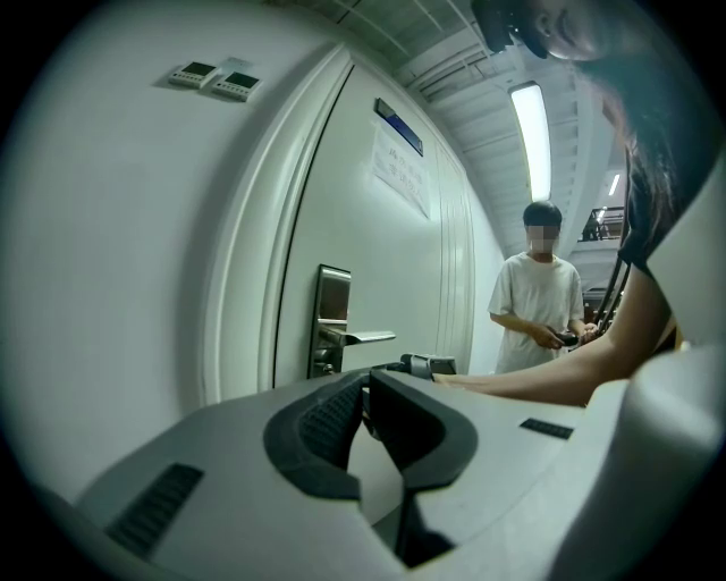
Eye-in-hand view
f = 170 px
Prompt: Which one is more in the foreground, the lock plate at (332, 300) or the surface at (378, 241)?
Response: lock plate at (332, 300)

Prompt: Please tell me the depth of the surface at (214, 293) as seen from the camera. In inches, please. No need to be exact.
Response: 7

Prompt: Who is nearer to the camera, the surface at (477, 257) or the surface at (441, 323)?
Response: surface at (441, 323)

Prompt: Quick one: how much further out is the surface at (500, 236) than the surface at (346, 209)? In inches, please. No need to be exact.
Response: 68

Prompt: Please estimate how far the lock plate at (332, 300) lies from the surface at (441, 323). In inches, please. No need to be exact.
Response: 19

